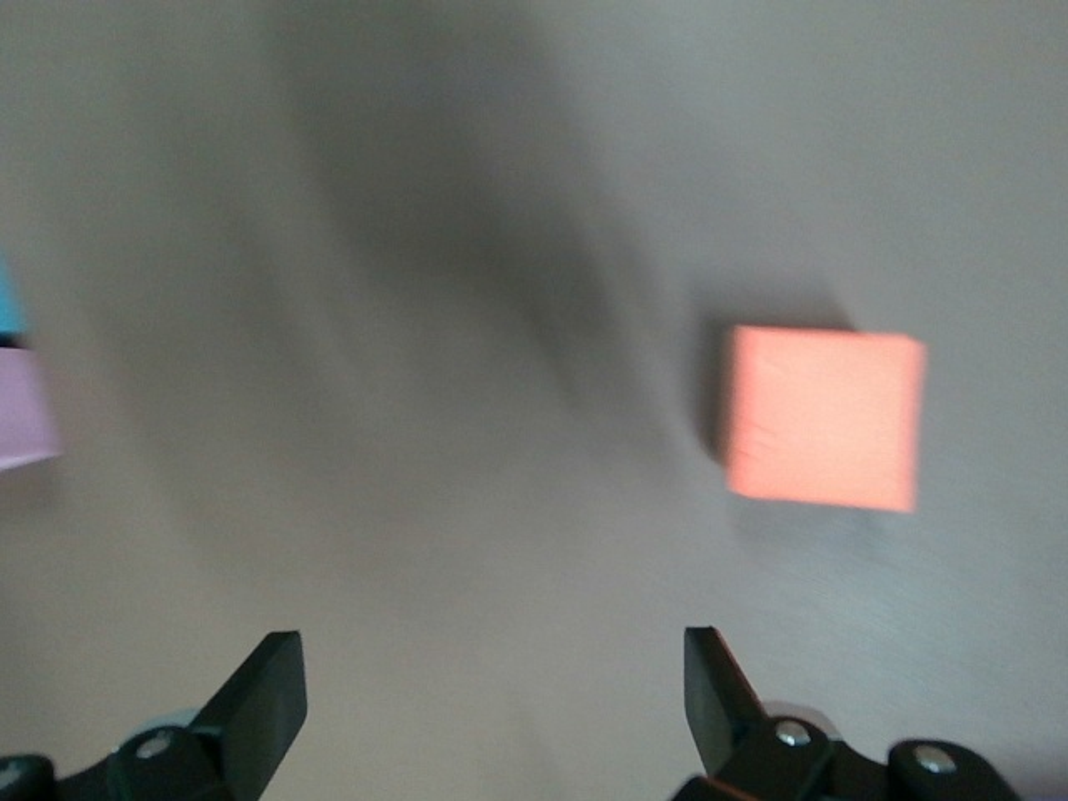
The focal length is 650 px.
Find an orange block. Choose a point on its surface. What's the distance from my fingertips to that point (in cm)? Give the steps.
Where the fingertips would meet: at (495, 638), depth ≈ 16.4 cm
Orange block: at (825, 401), depth ≈ 23.7 cm
Ahead = object depth - fingertip depth = 23.7 - 16.4 = 7.3 cm
Right of the fingertips ≈ 11.6 cm
Down from the fingertips ≈ -6.0 cm
Distance = sqrt(ahead^2 + right^2 + down^2) = sqrt(7.3^2 + 11.6^2 + (-6.0)^2) = 15.0 cm
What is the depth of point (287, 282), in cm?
33.6
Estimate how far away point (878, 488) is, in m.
0.234
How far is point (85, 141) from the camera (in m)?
0.356
